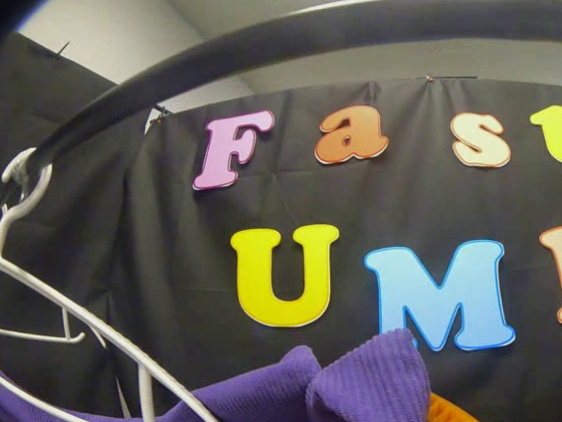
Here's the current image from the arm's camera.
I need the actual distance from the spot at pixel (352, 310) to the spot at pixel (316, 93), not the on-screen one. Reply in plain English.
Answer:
The straight-line distance between the spot at pixel (352, 310) and the spot at pixel (316, 93) is 87.0 cm.
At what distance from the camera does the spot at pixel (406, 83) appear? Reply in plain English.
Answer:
The depth of the spot at pixel (406, 83) is 99.3 cm.
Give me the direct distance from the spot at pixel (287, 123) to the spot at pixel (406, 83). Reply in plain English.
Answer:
The 3D distance between the spot at pixel (287, 123) and the spot at pixel (406, 83) comes to 44.7 cm.
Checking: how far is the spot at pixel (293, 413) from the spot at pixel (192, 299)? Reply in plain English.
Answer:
Going straight from the spot at pixel (293, 413) to the spot at pixel (192, 299) covers 85.3 cm.
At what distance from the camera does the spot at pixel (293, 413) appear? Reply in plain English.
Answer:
The distance from the camera to the spot at pixel (293, 413) is 12.1 cm.
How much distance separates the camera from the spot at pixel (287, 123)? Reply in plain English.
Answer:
The spot at pixel (287, 123) sits 109.6 cm from the camera.
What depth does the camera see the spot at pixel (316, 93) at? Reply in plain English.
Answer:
The depth of the spot at pixel (316, 93) is 112.3 cm.
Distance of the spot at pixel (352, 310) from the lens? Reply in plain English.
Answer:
The spot at pixel (352, 310) appears at a camera distance of 72.7 cm.
